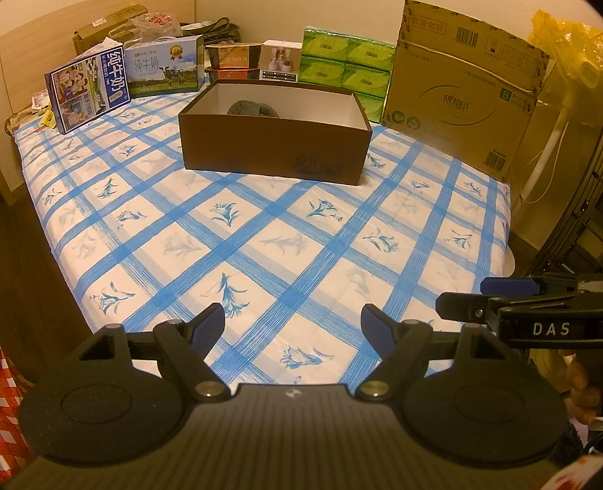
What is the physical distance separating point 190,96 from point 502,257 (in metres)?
0.980

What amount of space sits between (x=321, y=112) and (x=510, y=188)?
59.1 cm

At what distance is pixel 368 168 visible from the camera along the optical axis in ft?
1.860

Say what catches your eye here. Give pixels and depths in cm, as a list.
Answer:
- cartons (458, 91): 55.0 cm
- brown box (274, 149): 47.3 cm
- checked sheet (286, 241): 40.6 cm

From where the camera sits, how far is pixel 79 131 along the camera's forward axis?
0.633 meters

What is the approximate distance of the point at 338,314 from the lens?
1.088ft

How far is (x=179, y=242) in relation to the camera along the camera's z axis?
15.16 inches

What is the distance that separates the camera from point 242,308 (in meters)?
0.327

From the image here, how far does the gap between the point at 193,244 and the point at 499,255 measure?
1.746ft

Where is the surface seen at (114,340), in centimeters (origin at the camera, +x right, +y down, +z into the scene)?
(-5.9, 3.3, 7.4)

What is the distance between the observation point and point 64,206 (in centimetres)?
41.3

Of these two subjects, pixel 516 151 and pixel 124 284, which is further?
pixel 516 151

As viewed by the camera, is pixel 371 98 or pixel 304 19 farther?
pixel 304 19

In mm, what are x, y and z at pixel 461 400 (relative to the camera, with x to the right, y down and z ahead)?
(39, 38, 49)

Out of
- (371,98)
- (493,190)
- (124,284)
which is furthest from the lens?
(371,98)

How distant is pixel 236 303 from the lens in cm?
33.0

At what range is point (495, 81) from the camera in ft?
1.535

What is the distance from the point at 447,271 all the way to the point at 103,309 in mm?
498
